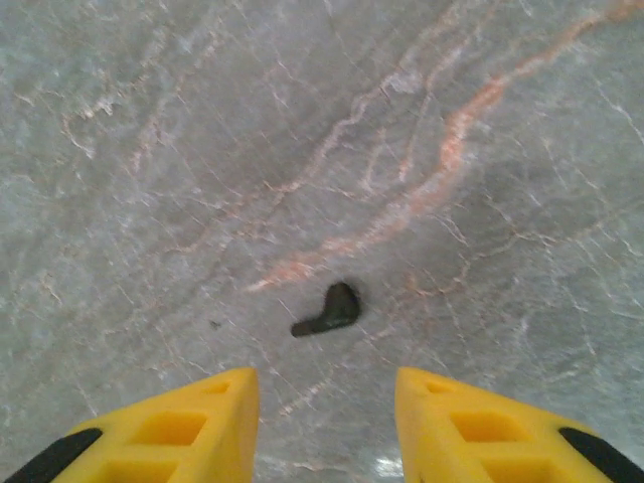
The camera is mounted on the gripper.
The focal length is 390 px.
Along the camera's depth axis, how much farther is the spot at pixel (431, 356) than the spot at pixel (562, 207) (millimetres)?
21
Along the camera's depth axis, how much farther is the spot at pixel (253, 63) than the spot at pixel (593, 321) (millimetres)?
36
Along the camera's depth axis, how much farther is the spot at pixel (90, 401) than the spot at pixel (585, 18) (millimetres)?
104
